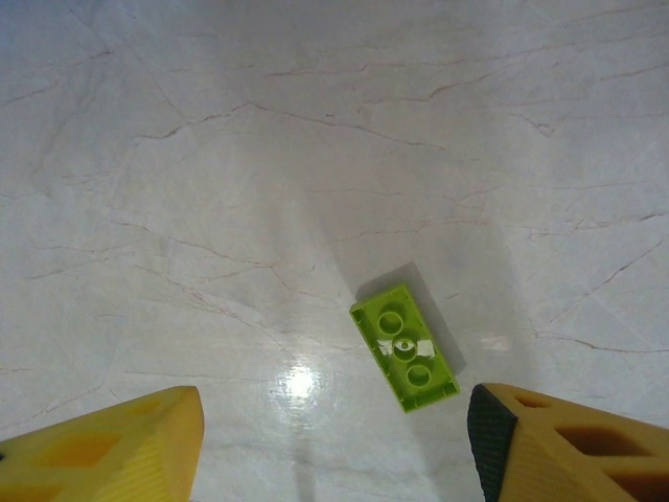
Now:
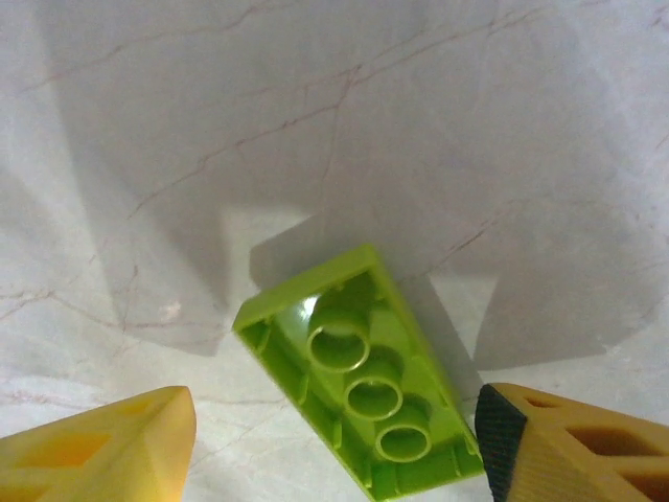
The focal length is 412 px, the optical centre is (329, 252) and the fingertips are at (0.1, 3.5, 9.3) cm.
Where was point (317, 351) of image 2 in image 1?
[381, 325]
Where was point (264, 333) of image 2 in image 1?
[361, 315]
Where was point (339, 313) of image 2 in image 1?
[391, 309]
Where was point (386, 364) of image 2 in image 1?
[410, 333]
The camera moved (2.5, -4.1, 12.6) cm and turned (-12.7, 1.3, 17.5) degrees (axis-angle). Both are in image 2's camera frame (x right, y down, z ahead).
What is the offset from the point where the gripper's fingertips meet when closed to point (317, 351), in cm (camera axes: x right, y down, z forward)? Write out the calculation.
Match in image 1: (381, 325)
Lens distortion: small
Without the rotation = (381, 325) rotated by (12.7, -1.3, -17.5) degrees = (377, 217)
Disparity in y = 217 − 351 = -134 px
Pixels from centre = 217 − 252 = -35 px
Depth = (focal length × move down − pixels from centre × move ahead) ÷ disparity = (412 × (-4.1) − (-35) × 12.6) ÷ (-134) = (-1689.2 − (-441)) ÷ (-134) = -1248.2 ÷ (-134) = 9.3 cm
Right of the camera = (x − centre x) × depth ÷ focal length = (317 − 329) × 9.3 ÷ 412 = -0.3 cm
Down from the camera = (y − centre y) × depth ÷ focal length = (351 − 252) × 9.3 ÷ 412 = 2.2 cm
Offset = (right, down, depth) − fingertips = (-0.3, 2.2, 9.3) − (0.1, 3.5, 9.3) = (-0.4, -1.3, 0.0) cm
Between the fingers? maybe
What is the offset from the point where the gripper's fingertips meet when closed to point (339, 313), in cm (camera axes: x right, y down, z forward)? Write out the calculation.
Match in image 1: (391, 309)
Lens distortion: small
Without the rotation = (391, 309) rotated by (12.7, -1.3, -17.5) degrees = (382, 199)
Disparity in y = 199 − 313 = -114 px
Pixels from centre = 199 − 252 = -53 px
Depth = (focal length × move down − pixels from centre × move ahead) ÷ disparity = (412 × (-4.1) − (-53) × 12.6) ÷ (-114) = (-1689.2 − (-667.8)) ÷ (-114) = -1021.4 ÷ (-114) = 9.0 cm
Right of the camera = (x − centre x) × depth ÷ focal length = (339 − 329) × 9.0 ÷ 412 = 0.2 cm
Down from the camera = (y − centre y) × depth ÷ focal length = (313 − 252) × 9.0 ÷ 412 = 1.3 cm
Offset = (right, down, depth) − fingertips = (0.2, 1.3, 9.0) − (0.1, 3.5, 9.3) = (0.1, -2.2, -0.3) cm
Between the fingers? no
